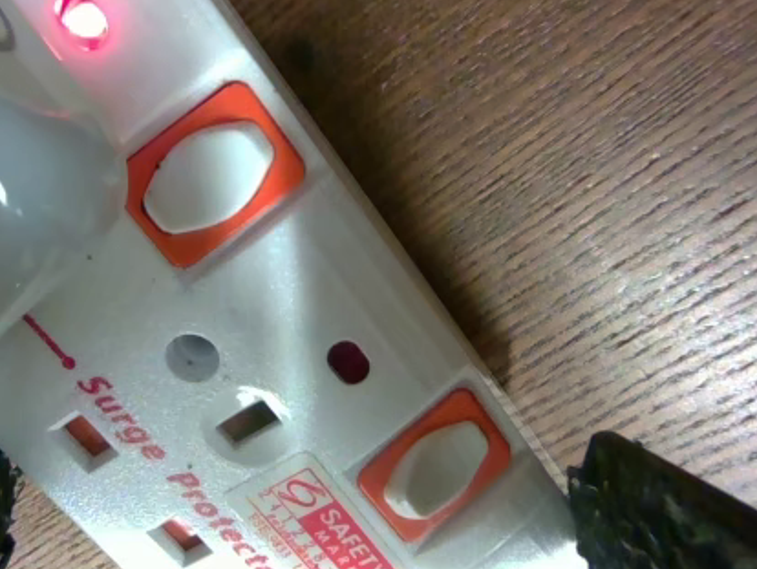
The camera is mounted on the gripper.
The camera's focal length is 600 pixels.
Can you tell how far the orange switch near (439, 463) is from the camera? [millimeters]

87 mm

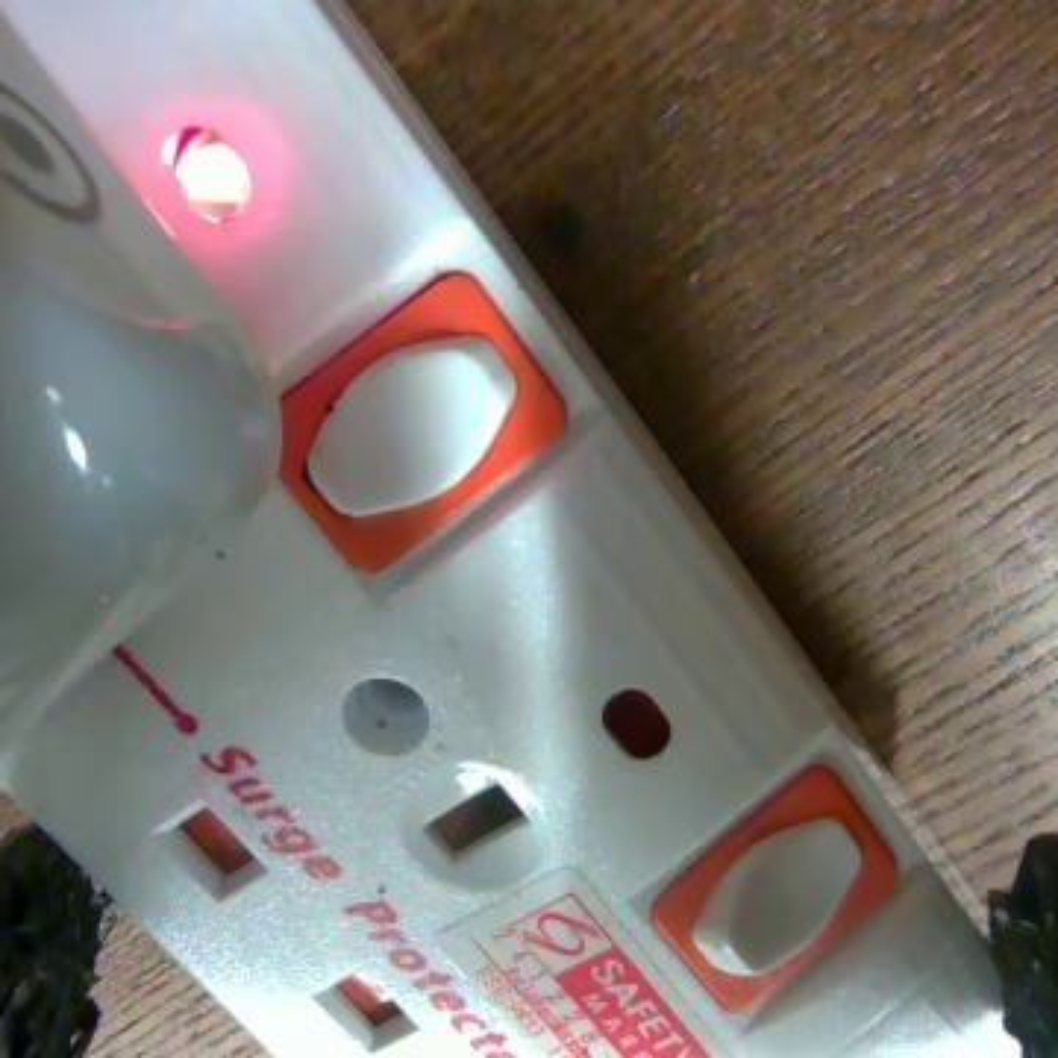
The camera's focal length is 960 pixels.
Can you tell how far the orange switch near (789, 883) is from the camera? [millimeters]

87 mm

